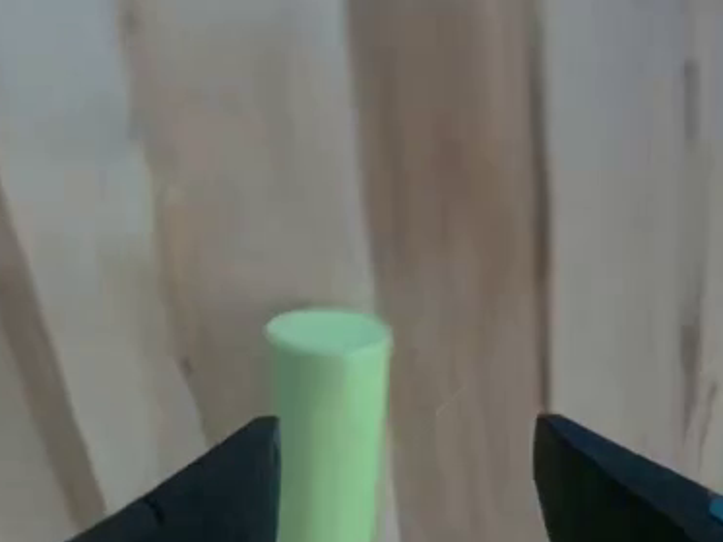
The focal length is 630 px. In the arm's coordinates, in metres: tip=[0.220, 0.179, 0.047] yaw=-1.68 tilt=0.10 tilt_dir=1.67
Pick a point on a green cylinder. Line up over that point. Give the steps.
Green cylinder: at (328, 341)
Going straight down, the gripper lands at: (415, 327)
Error right in the picture ≈ -0.020 m
Error up in the picture ≈ 0.002 m
Picture right, in the arm's axes = (cos(yaw), sin(yaw)) = (cos(-1.68), sin(-1.68)) = (-0.109, -0.994)
Picture up, in the arm's axes = (-sin(yaw), cos(yaw)) = (0.994, -0.109)
Move = error right · picture right + error up · picture up = -0.020 · (-0.109, -0.994) + 0.002 · (0.994, -0.109) = (0.004, 0.020) m
Goal = tip + move = (0.220, 0.179) + (0.004, 0.020) = (0.224, 0.199) m
Length of the move = √(0.004² + 0.020²) = 0.02040 m
Lined up already (within 0.02 m)? 0.02040 ≥ 0.02, so no
